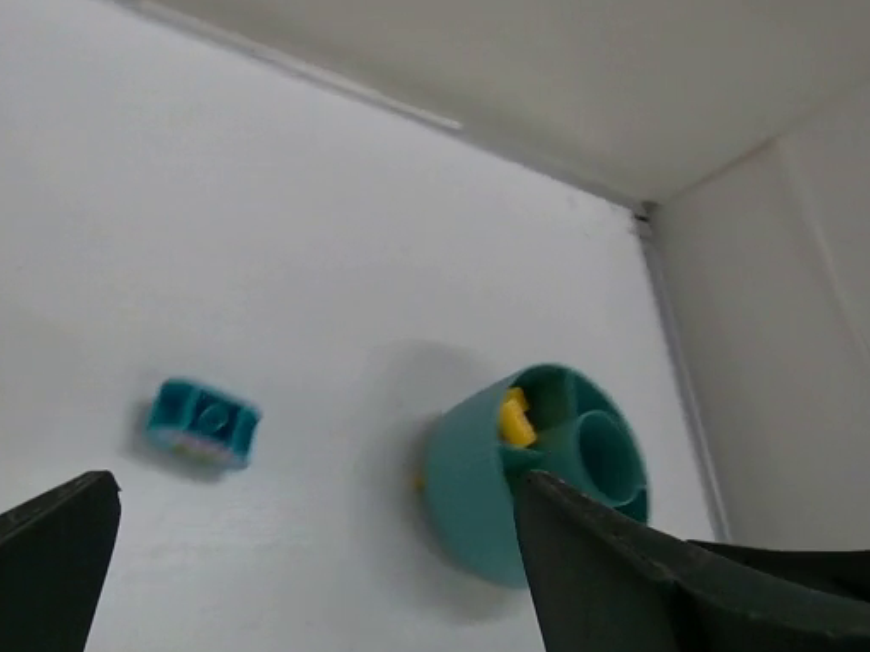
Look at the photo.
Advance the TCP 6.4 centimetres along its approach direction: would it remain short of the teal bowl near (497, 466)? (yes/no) Yes.
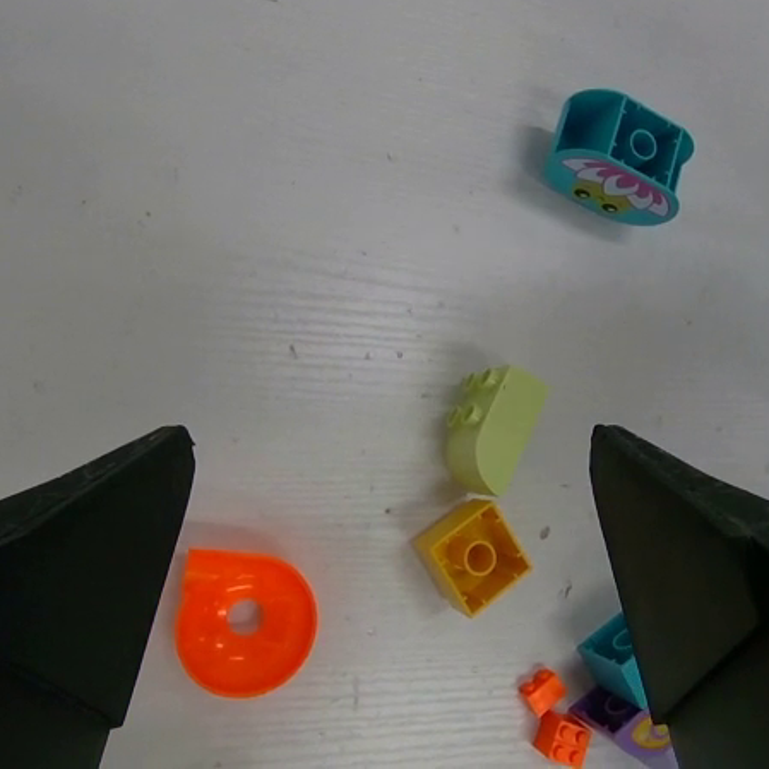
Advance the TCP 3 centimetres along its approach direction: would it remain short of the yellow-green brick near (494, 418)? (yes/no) Yes.
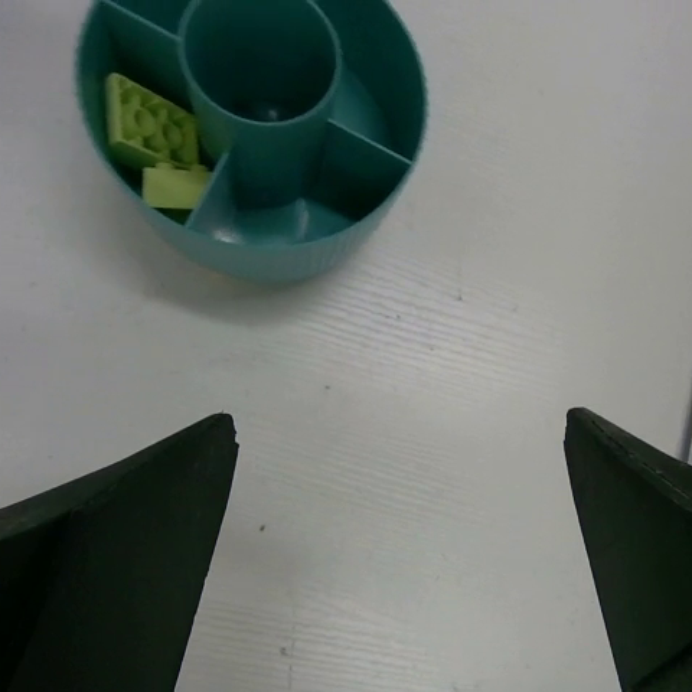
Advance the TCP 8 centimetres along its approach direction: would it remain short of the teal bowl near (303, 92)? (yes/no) Yes.
